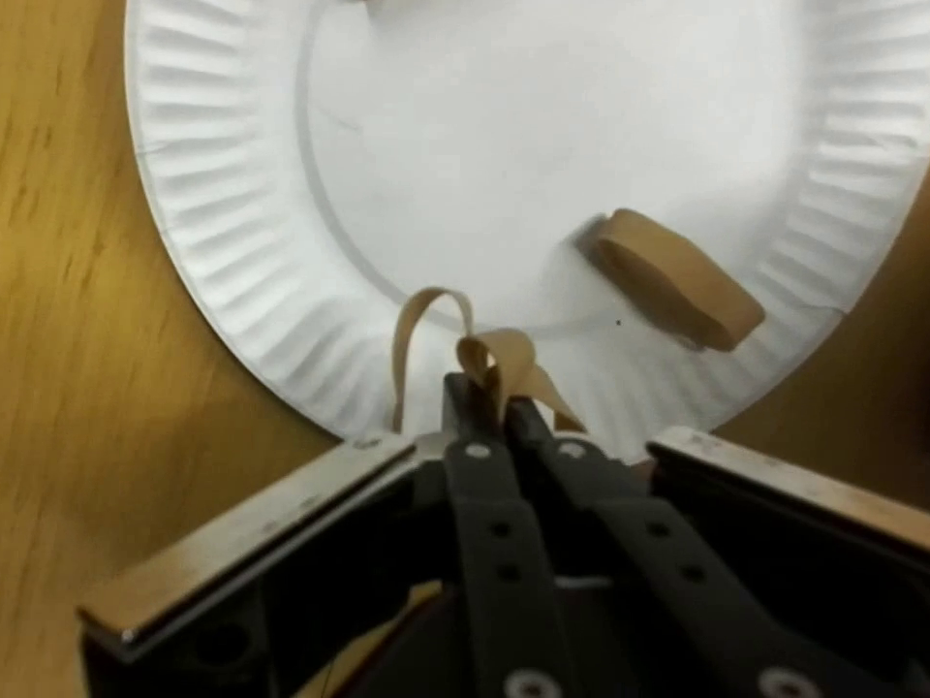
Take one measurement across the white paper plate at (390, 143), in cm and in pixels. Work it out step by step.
Real span ~ 21.6 cm
Edge pixels: (160, 229), (898, 229)
Apparent span = 898 - 160 = 738 px
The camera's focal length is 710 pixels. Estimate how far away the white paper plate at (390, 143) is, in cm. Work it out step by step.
Depth = focal length * real span / apparent span = 710 * 21.6 / 738 = 20.8 cm
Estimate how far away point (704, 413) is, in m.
0.227
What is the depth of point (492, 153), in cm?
20.5
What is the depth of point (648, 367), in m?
0.225
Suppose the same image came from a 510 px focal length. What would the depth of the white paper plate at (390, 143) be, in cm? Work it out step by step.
Depth = focal length * real span / apparent span = 510 * 21.6 / 738 = 14.9 cm
